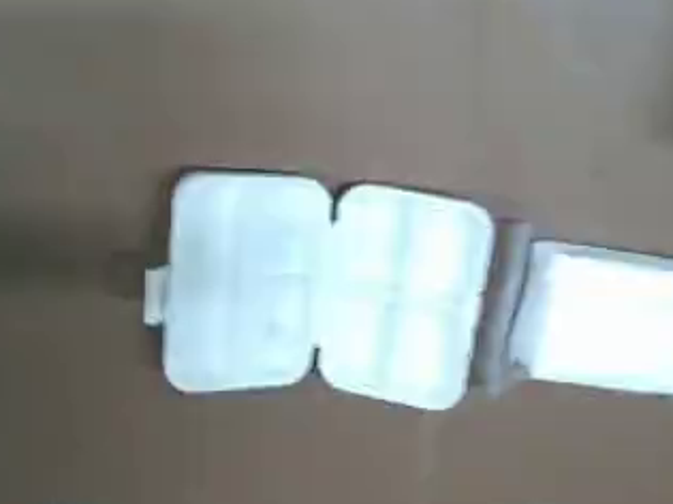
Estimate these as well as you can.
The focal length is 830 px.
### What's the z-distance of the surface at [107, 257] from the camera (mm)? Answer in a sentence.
It's about 417 mm away.

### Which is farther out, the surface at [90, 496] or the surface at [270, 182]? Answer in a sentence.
I'd go with the surface at [90, 496].

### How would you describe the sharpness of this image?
Blurry and low in detail

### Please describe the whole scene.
A white case with rounded corners lies open on a plain brownish surface, with a small tab on its left side. To its right is a greyish strip, followed by a bright white object that is cut off by the edge of the picture.

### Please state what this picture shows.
The picture shows an open, hinged white case lying on a plain brownish surface, with another pale object beside it.

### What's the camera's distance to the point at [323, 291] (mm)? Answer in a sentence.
That's 414 mm.

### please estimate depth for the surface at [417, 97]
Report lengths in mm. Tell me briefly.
403 mm.

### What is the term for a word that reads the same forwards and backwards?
Such a word is called a palindrome.

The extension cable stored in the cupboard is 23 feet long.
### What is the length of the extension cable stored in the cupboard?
The extension cable is 23 feet long.

